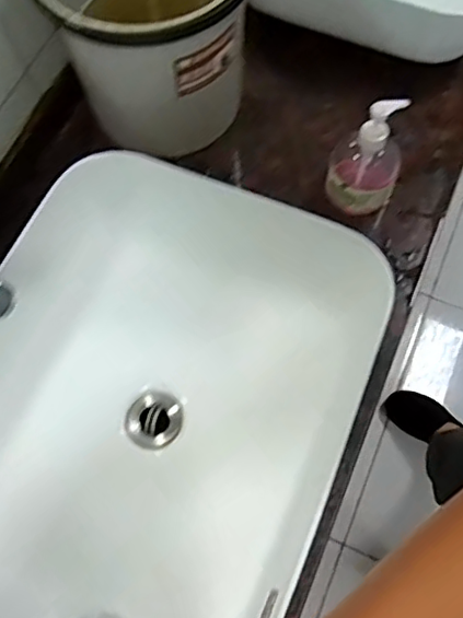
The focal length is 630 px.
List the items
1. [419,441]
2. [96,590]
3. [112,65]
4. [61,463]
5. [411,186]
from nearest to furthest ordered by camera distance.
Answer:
[96,590] < [61,463] < [112,65] < [411,186] < [419,441]

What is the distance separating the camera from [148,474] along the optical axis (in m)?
0.689

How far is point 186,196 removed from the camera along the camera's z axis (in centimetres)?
70.0

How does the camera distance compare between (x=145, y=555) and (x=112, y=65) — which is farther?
(x=112, y=65)

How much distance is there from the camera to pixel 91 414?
70.5 centimetres

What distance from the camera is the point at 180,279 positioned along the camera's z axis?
71.9 cm

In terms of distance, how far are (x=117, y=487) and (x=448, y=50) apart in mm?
700

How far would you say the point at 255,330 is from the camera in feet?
2.318

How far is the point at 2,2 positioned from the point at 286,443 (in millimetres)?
578

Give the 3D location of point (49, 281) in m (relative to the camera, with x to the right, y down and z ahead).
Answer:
(-0.205, -0.031, 0.714)

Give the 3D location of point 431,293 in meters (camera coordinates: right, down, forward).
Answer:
(0.480, -0.037, 1.512)

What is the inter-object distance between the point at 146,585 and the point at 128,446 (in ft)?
0.470

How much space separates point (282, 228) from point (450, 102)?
394 millimetres

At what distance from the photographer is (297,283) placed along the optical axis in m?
0.684

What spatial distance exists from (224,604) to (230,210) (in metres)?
0.397

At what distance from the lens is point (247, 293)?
70.6 centimetres

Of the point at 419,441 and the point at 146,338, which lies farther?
the point at 419,441

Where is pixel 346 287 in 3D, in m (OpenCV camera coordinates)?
(0.121, -0.023, 0.663)

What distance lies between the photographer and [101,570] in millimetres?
630

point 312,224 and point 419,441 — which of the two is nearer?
point 312,224

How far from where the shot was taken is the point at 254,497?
0.662 metres

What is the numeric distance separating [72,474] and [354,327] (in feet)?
1.099

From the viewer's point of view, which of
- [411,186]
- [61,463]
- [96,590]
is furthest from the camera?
[411,186]
